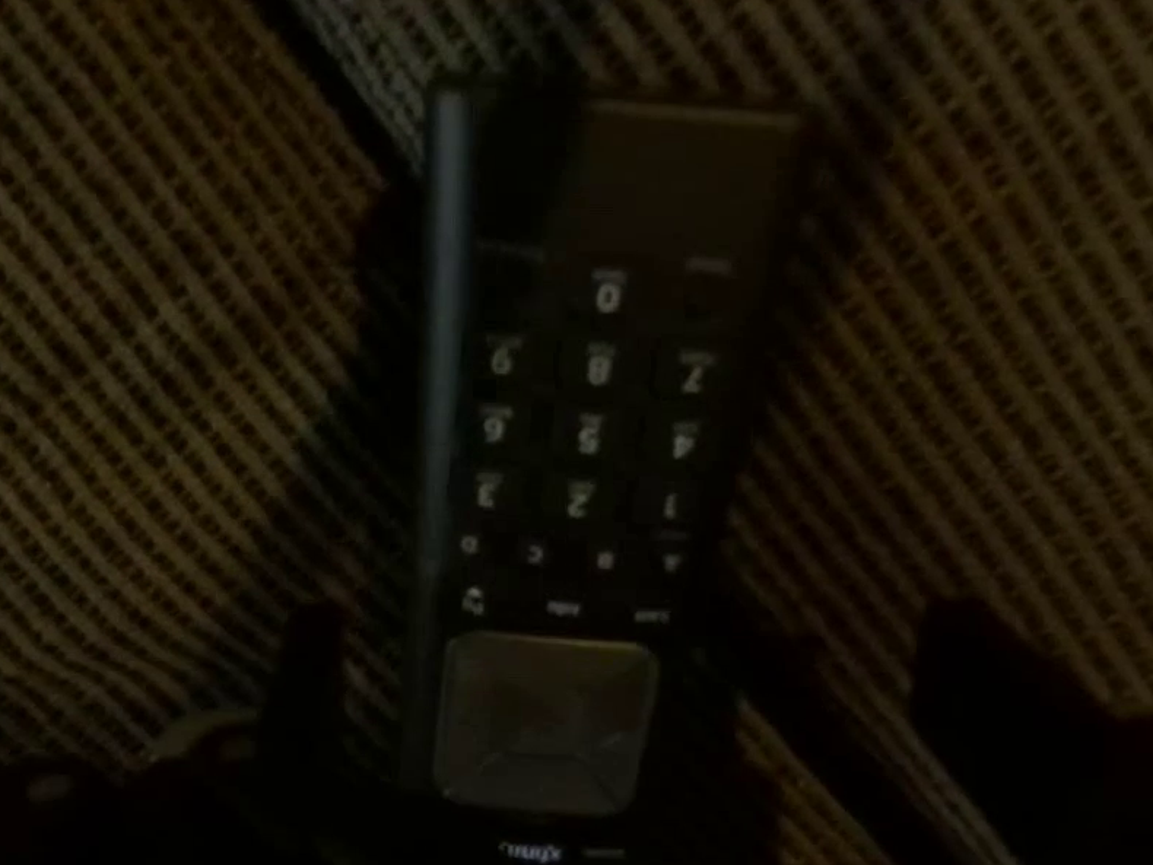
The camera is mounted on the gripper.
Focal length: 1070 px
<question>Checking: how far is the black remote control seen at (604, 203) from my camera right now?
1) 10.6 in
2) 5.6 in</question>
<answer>2) 5.6 in</answer>
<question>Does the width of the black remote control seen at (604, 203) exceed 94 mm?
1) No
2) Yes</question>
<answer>1) No</answer>
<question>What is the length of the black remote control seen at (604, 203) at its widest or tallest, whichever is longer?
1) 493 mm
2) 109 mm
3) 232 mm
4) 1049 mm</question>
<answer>2) 109 mm</answer>
